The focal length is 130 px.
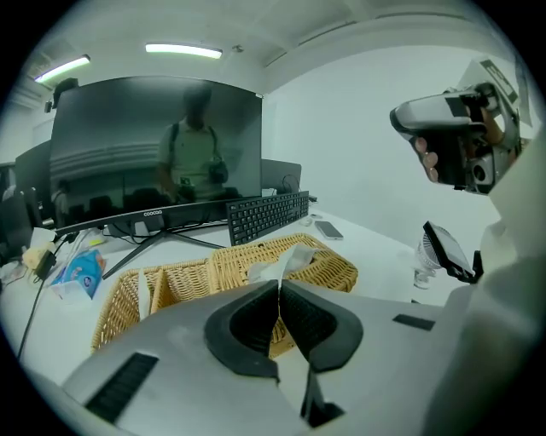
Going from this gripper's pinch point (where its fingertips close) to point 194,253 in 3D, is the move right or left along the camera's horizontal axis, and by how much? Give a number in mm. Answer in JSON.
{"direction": "left", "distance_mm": 221}

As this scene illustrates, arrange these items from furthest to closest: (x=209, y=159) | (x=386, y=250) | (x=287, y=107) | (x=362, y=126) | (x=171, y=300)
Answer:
(x=287, y=107)
(x=362, y=126)
(x=386, y=250)
(x=209, y=159)
(x=171, y=300)

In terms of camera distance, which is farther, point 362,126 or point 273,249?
point 362,126

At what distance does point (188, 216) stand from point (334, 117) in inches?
48.71

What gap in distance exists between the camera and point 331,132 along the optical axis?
90.8cm

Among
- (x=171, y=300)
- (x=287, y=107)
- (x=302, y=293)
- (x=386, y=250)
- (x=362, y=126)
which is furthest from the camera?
(x=287, y=107)

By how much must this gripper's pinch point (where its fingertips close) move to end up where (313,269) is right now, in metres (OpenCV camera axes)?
(0.041, 0.014, 0.045)

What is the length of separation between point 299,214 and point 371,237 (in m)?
0.335

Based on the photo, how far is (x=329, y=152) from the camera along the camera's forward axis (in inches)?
37.55

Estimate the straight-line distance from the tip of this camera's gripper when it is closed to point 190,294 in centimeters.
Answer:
16.4

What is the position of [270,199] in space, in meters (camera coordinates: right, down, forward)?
(-0.013, -0.058, 0.420)

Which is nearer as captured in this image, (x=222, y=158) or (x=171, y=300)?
(x=171, y=300)

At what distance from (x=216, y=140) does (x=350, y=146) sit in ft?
3.038

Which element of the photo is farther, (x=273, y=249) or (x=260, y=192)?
(x=260, y=192)

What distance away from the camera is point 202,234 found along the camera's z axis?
1.291 feet

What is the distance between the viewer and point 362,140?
2.350 feet

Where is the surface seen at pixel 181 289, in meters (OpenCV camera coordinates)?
(-0.140, 0.108, 0.153)

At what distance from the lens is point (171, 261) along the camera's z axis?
9.99 inches

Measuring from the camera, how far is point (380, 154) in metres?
0.639

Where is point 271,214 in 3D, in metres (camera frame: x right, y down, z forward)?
(-0.011, -0.010, 0.436)

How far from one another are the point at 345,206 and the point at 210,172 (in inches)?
35.46

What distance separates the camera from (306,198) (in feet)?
2.038

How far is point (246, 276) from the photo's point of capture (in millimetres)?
139

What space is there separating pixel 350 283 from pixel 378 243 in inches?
16.59

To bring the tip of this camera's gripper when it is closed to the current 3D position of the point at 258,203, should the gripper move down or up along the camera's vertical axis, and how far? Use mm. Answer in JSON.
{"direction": "up", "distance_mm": 95}

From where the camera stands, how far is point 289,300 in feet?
0.299

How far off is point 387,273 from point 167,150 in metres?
0.636
